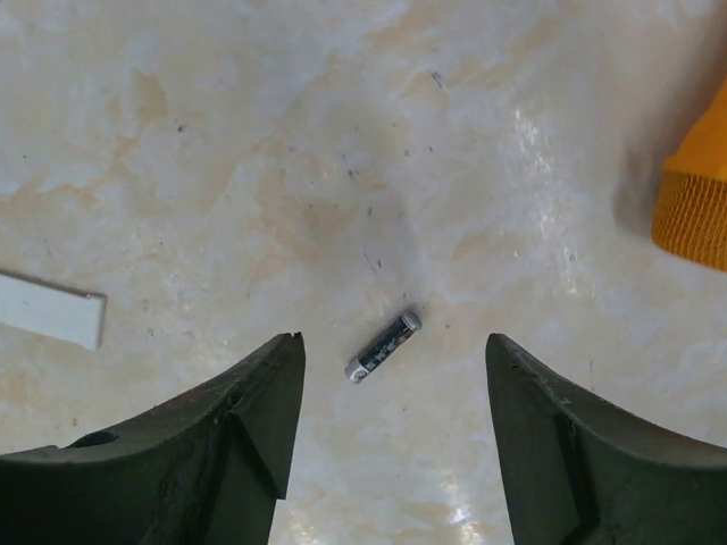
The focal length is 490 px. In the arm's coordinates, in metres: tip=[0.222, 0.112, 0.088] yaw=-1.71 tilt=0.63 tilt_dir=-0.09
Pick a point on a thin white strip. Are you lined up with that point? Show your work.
Thin white strip: pixel (5, 300)
Spot straight below the gripper: (401, 281)
Error right in the picture ≈ -0.182 m
Error up in the picture ≈ -0.009 m
Picture right, in the arm's axes = (cos(yaw), sin(yaw)) = (cos(-1.71), sin(-1.71)) = (-0.139, -0.990)
Picture up, in the arm's axes = (-sin(yaw), cos(yaw)) = (0.990, -0.139)
Move = error right × picture right + error up × picture up = -0.182 × (-0.139, -0.990) + (-0.009) × (0.990, -0.139) = (0.016, 0.181) m
Goal = tip + move = (0.222, 0.112) + (0.016, 0.181) = (0.238, 0.293) m
Distance to move = √(0.016² + 0.181²) = 0.182 m
Lined up (within 0.02 m)? 0.182 ≥ 0.02, so no
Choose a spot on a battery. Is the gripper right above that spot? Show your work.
Battery: pixel (399, 332)
Spot straight below the gripper: (401, 281)
Error right in the picture ≈ 0.000 m
Error up in the picture ≈ -0.021 m
Picture right, in the arm's axes = (cos(yaw), sin(yaw)) = (cos(-1.71), sin(-1.71)) = (-0.139, -0.990)
Picture up, in the arm's axes = (-sin(yaw), cos(yaw)) = (0.990, -0.139)
Move = error right × picture right + error up × picture up = 0.000 × (-0.139, -0.990) + (-0.021) × (0.990, -0.139) = (-0.021, 0.003) m
Goal = tip + move = (0.222, 0.112) + (-0.021, 0.003) = (0.201, 0.115) m
Distance to move = √((-0.021)² + 0.003²) = 0.021 m
Lined up (within 0.02 m)? 0.021 ≥ 0.02, so no
